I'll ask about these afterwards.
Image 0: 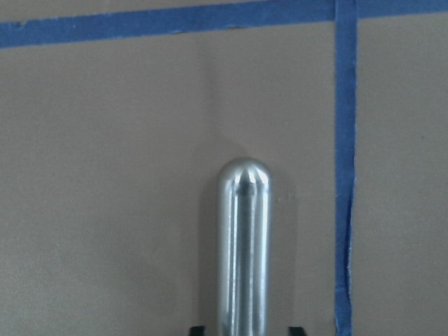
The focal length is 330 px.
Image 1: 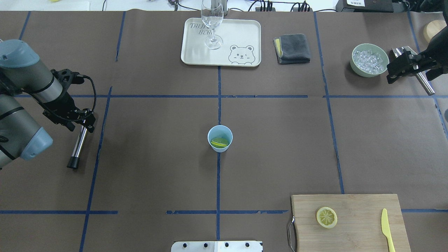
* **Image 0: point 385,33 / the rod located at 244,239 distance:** 111 mm.
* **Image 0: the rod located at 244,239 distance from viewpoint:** 152 mm.
